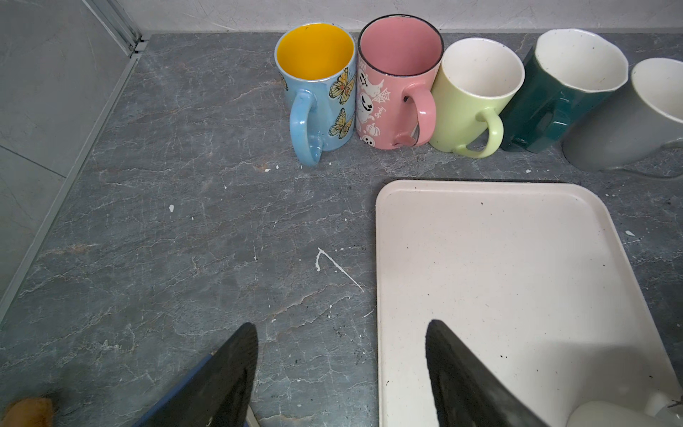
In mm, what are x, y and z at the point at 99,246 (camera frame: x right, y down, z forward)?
(-299, 49, 296)

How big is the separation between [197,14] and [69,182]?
0.356m

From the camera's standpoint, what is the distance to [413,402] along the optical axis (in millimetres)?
223

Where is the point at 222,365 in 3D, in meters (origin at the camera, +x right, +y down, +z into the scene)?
(-0.037, 0.047, 0.073)

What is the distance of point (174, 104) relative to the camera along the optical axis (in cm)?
38.1

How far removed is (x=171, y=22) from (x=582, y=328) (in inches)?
30.53

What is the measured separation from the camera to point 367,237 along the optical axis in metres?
0.288

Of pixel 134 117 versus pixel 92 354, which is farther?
pixel 134 117

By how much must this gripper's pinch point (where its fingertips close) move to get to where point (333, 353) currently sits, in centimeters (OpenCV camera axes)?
(-0.8, 9.2, 14.8)

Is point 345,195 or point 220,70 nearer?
point 345,195

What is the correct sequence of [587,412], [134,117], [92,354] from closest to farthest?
[587,412] → [92,354] → [134,117]

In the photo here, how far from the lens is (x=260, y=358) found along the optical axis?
244 millimetres

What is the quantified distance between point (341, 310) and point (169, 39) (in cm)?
54.4

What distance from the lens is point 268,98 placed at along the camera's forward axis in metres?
0.378

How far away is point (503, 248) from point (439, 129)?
0.151m

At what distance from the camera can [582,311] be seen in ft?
0.813

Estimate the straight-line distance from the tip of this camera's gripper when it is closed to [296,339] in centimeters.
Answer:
18.1

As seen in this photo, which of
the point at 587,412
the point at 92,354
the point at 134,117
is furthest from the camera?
the point at 134,117

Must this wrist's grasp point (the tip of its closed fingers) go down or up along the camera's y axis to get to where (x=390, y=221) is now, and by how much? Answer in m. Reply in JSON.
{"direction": "up", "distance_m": 0.031}

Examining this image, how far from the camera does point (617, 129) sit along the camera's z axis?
0.255 m

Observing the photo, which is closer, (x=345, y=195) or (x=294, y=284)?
(x=294, y=284)

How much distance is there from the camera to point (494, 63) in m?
0.268

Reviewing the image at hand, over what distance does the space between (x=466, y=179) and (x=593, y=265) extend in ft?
0.516

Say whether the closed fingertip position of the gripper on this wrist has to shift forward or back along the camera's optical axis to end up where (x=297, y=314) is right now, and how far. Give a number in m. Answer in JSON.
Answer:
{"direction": "forward", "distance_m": 0.163}

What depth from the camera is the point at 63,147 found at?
0.374 m

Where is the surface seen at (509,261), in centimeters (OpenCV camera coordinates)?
(19.0, 6.0, 27.0)

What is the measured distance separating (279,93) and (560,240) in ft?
1.381
